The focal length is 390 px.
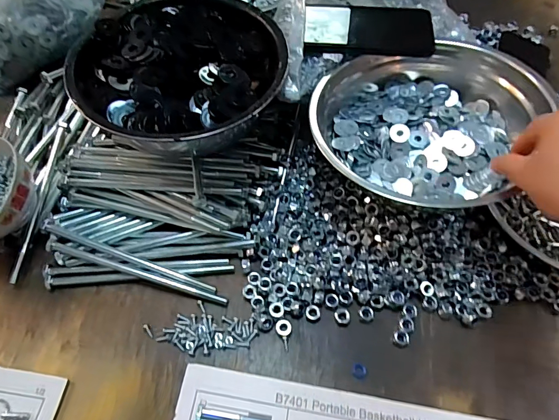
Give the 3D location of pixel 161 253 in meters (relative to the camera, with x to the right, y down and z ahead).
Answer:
(-0.140, 0.052, 0.463)

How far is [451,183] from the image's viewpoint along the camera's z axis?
421mm

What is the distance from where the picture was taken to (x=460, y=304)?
1.428 ft

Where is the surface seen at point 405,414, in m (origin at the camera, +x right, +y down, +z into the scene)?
(0.123, 0.200, 0.382)

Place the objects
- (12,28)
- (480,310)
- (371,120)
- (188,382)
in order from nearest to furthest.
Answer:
(188,382), (480,310), (371,120), (12,28)

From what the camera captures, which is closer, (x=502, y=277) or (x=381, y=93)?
(x=502, y=277)

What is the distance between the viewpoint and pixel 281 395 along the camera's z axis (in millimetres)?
387

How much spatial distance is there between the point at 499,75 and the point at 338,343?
354 millimetres

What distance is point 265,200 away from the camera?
48.5 centimetres

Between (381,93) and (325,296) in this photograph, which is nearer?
(325,296)

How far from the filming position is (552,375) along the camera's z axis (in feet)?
1.355

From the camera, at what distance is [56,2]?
22.01 inches

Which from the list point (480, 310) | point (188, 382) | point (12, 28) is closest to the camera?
point (188, 382)

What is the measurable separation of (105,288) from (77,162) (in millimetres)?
154

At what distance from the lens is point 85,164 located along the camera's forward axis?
1.546 ft

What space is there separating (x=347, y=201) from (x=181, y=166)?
0.669 feet

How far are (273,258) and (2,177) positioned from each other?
335mm

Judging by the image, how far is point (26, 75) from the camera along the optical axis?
0.621m

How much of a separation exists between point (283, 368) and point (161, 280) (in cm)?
16.9

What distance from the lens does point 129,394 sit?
0.391 metres

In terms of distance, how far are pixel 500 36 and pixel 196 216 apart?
580 millimetres

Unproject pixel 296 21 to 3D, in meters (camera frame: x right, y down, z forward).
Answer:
(0.021, -0.228, 0.483)

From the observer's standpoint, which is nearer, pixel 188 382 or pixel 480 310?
pixel 188 382
